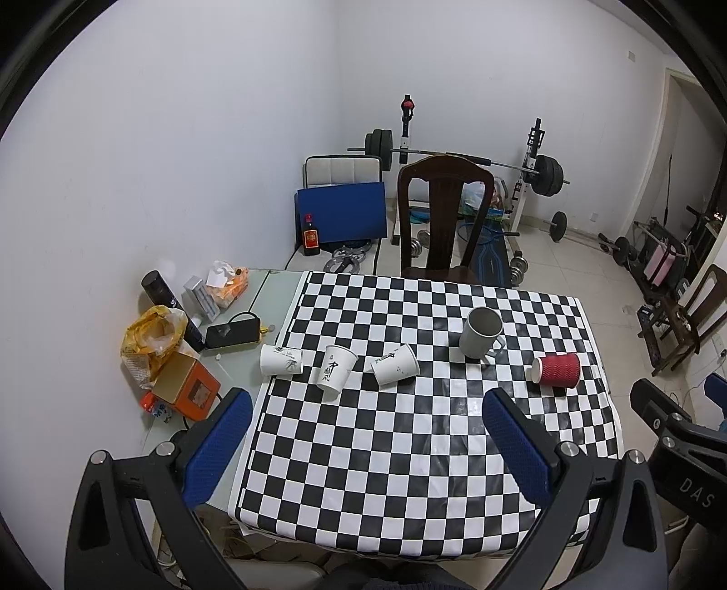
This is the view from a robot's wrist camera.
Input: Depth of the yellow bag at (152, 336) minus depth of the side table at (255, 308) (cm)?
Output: -28.3 cm
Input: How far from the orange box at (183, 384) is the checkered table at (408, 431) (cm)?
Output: 45.1 cm
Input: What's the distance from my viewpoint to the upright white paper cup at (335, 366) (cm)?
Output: 53.8 cm
